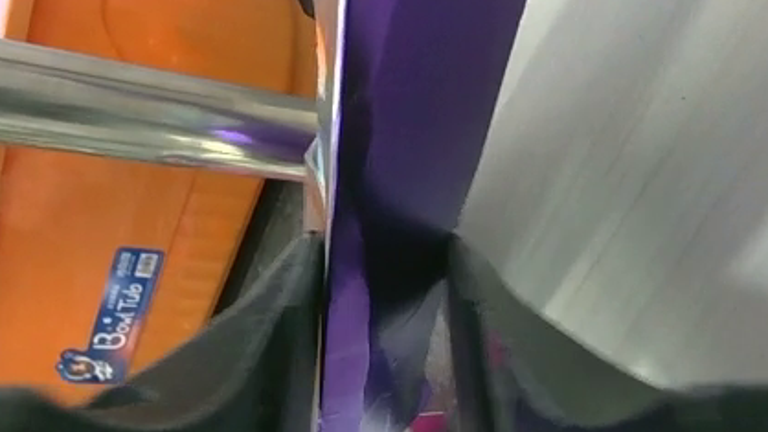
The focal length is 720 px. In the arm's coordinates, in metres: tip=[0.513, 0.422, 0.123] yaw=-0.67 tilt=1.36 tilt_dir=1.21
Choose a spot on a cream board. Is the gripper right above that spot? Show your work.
Cream board: at (732, 179)
Going straight down, the gripper lands at: (528, 272)
Gap right in the picture ≈ 0.055 m
Gap up in the picture ≈ 0.008 m
Picture right, in the arm's axes = (cos(yaw), sin(yaw)) = (cos(-0.67), sin(-0.67)) = (0.784, -0.621)
Picture up, in the arm's axes = (-sin(yaw), cos(yaw)) = (0.621, 0.784)
Move = gap right * picture right + gap up * picture up = 0.055 * (0.784, -0.621) + 0.008 * (0.621, 0.784) = (0.048, -0.028) m
Goal = tip + move = (0.513, 0.422) + (0.048, -0.028) = (0.561, 0.394) m
Distance to move = sqrt(0.048^2 + (-0.028)^2) = 0.056 m
Lined up (within 0.02 m)? 0.056 >= 0.02, so no
